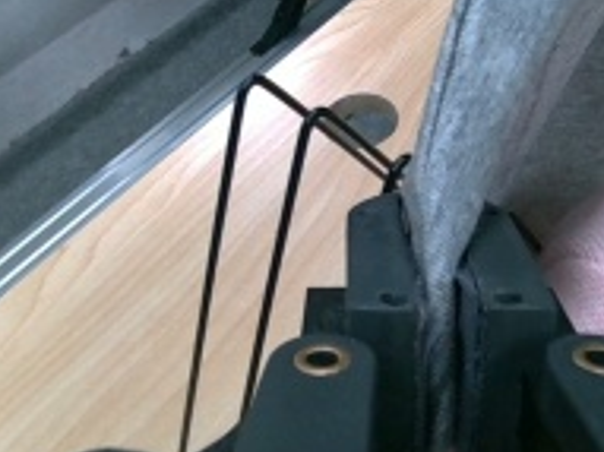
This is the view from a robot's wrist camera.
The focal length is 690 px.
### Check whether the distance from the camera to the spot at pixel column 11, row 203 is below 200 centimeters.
Yep.

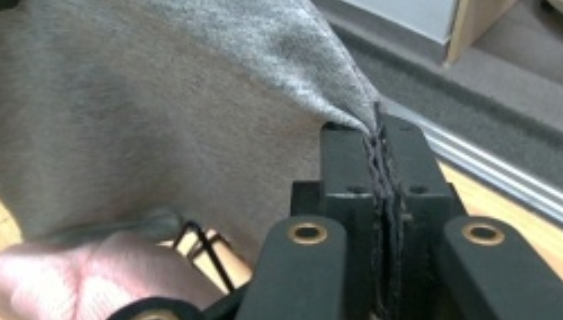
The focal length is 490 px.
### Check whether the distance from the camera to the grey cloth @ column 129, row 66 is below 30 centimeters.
Yep.

